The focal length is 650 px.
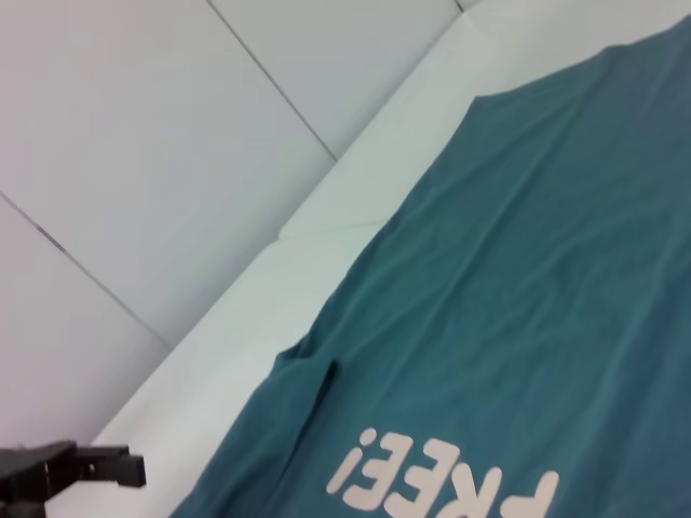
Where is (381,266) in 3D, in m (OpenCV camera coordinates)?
(0.030, 0.003, 0.642)

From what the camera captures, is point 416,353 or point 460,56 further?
point 460,56

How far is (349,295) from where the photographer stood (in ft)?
2.11

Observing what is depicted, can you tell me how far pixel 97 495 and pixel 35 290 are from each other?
0.32 metres

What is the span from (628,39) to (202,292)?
0.67 meters

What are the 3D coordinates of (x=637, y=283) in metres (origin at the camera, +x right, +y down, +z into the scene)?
(0.170, 0.012, 0.391)

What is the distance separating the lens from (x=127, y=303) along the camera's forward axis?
961 mm

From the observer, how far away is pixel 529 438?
0.36m

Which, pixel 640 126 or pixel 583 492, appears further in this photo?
pixel 640 126

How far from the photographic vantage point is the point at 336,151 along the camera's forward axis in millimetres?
1074

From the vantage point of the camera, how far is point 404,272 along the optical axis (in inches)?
23.57

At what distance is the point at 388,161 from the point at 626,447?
60.2 cm

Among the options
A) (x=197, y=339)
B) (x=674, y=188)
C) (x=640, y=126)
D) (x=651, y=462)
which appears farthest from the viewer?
(x=197, y=339)

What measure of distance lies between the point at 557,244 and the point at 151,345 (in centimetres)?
69.8

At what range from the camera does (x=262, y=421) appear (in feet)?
1.86

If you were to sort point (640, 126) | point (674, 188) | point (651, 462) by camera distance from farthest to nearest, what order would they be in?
1. point (640, 126)
2. point (674, 188)
3. point (651, 462)

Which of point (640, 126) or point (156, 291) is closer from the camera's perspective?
point (640, 126)

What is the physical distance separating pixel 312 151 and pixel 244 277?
0.844 ft

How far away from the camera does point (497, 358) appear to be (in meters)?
0.43

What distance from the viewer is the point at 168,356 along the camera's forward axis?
0.92 metres

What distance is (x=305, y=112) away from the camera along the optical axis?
1046 mm

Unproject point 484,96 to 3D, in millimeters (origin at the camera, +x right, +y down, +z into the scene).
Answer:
(161, -201, 793)

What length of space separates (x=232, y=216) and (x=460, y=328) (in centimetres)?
62.4
